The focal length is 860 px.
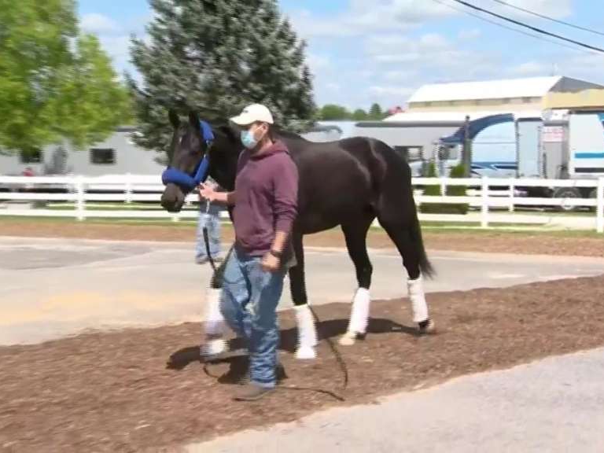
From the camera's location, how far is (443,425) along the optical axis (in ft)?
17.3

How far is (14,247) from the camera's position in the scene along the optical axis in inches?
662

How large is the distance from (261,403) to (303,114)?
85.0 feet

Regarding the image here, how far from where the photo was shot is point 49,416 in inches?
204

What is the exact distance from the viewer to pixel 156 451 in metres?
4.71

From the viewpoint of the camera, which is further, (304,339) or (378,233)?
(378,233)

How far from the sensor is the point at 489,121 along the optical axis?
3162 centimetres

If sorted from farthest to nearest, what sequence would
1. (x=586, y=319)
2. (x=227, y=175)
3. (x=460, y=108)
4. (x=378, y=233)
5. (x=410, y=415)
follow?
(x=460, y=108), (x=378, y=233), (x=586, y=319), (x=227, y=175), (x=410, y=415)

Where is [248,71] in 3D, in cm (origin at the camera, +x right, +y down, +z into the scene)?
(-186, -535, 2968)

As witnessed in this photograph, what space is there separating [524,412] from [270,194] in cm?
216

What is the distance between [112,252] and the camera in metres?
15.7

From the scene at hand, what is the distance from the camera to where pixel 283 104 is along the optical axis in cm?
3023

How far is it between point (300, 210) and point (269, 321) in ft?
4.60

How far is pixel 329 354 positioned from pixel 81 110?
26471 mm

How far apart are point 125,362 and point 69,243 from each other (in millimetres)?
11561

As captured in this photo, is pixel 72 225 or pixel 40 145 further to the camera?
pixel 40 145

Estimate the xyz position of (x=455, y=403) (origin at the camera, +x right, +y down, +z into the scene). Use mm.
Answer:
(1024, 1176, 5740)

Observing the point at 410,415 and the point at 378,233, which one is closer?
the point at 410,415

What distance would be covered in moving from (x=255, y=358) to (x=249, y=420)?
561 mm

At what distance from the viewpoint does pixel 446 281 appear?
11801 mm

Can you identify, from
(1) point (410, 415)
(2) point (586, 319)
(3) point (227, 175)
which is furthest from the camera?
(2) point (586, 319)

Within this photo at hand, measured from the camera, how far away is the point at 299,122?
30437 millimetres

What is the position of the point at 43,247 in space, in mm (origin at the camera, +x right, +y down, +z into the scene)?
(-5042, 407, 16803)
